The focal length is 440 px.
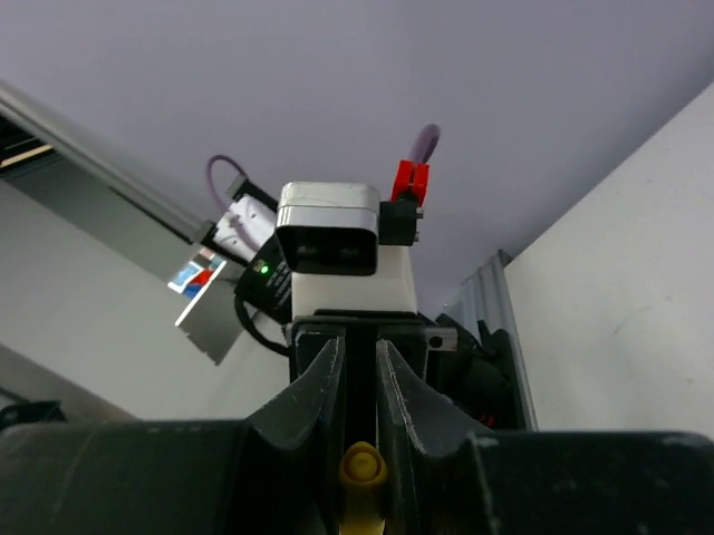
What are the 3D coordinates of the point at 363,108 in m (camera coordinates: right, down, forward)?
(-0.004, -0.249, 0.657)

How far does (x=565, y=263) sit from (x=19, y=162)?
2773 mm

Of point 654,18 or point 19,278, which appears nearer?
point 654,18

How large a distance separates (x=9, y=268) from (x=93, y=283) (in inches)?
12.86

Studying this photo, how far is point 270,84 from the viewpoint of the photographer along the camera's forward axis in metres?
0.658

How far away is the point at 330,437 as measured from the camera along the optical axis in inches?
3.17

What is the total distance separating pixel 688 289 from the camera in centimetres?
39.7

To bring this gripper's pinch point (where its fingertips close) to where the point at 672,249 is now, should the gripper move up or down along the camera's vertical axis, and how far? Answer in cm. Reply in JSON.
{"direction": "up", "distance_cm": 4.4}

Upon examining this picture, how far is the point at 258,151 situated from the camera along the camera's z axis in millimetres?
722

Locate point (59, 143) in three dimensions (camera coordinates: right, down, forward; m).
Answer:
(-0.531, -0.228, 0.752)

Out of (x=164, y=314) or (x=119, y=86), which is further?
(x=164, y=314)

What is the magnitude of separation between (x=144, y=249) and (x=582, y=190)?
221.8cm

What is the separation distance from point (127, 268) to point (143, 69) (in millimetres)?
1725

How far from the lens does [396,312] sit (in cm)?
21.1

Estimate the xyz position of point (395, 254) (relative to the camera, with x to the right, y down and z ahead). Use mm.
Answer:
(14, -9, 201)

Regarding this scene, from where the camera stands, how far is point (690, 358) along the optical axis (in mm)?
357

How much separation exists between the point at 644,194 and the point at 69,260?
7.586ft

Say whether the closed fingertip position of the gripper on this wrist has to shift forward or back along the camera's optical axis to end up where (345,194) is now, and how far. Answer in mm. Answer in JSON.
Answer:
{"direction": "forward", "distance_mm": 29}

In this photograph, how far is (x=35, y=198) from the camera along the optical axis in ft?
7.208

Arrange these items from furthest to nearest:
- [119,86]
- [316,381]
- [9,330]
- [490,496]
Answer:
[9,330], [119,86], [316,381], [490,496]

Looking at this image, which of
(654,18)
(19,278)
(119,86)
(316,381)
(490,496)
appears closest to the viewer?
(490,496)

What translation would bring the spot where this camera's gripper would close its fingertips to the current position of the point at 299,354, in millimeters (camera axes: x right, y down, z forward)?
(-27, 17, 40)

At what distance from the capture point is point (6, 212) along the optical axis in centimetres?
206.0

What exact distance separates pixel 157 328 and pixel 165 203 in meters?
1.435

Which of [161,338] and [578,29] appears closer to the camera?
[578,29]

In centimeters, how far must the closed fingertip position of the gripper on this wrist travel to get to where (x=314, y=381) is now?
4.9

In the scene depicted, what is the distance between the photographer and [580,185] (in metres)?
0.663
